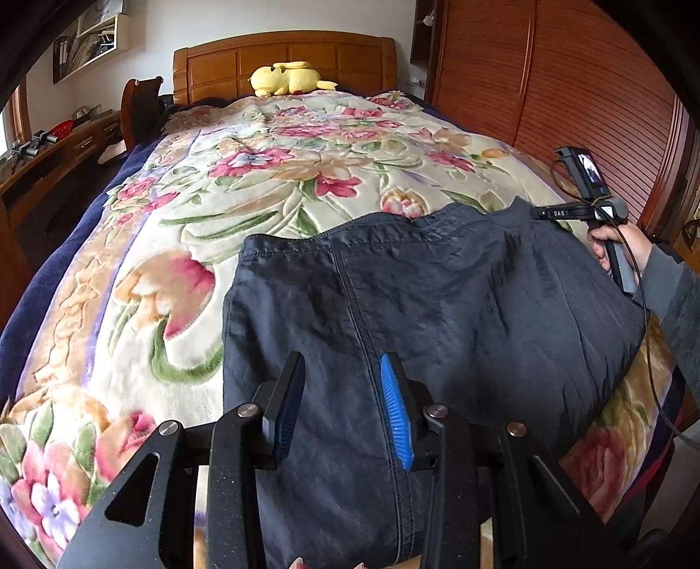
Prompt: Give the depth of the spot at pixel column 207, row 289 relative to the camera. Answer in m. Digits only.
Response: 0.274

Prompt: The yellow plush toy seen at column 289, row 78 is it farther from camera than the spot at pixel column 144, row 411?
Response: yes

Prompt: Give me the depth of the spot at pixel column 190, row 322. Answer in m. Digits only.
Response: 0.243

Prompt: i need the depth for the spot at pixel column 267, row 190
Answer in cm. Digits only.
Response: 43.8

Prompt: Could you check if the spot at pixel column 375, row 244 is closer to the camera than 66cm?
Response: yes

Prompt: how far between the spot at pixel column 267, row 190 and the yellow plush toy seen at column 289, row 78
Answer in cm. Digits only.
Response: 112.5

